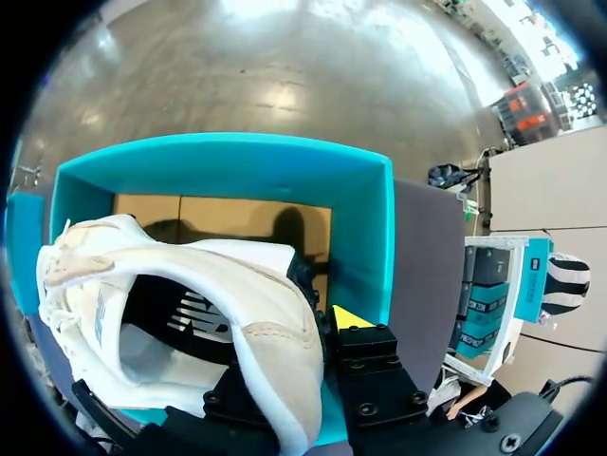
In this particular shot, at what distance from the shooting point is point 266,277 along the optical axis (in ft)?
0.264

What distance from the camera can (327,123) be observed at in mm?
1117

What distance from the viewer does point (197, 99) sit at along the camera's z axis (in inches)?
35.93

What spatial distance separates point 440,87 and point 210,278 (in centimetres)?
259.6

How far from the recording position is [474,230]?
4.722ft

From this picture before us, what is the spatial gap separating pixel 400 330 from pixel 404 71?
7.107 ft

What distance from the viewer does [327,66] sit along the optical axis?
114.0 cm

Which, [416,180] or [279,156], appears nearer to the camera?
[279,156]

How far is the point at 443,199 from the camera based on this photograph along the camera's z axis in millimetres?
340

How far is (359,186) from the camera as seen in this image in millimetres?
184

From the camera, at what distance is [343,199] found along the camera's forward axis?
0.228 metres

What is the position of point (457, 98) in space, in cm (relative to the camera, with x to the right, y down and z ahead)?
(170.2, -163.7, 154.0)

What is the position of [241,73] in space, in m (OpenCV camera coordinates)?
(-0.525, -1.111, 0.983)

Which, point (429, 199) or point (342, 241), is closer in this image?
point (342, 241)

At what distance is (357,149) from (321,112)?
1.204 metres

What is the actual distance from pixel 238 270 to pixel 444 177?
1488 mm

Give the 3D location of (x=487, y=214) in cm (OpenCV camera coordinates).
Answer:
(185.5, -21.1, 157.2)

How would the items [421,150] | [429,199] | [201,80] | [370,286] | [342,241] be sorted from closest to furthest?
[370,286], [342,241], [429,199], [201,80], [421,150]

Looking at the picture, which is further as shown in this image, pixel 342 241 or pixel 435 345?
pixel 435 345

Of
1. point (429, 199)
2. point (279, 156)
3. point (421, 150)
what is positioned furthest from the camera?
point (421, 150)

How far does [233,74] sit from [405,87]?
1436 millimetres

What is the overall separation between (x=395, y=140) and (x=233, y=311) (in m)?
1.487

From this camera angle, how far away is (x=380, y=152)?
120.1 centimetres
